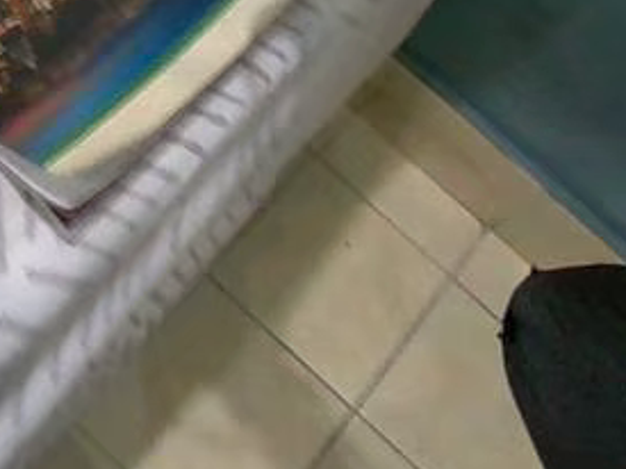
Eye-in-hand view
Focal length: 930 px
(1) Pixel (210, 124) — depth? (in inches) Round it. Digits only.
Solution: 15
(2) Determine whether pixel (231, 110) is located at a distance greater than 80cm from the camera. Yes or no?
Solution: no
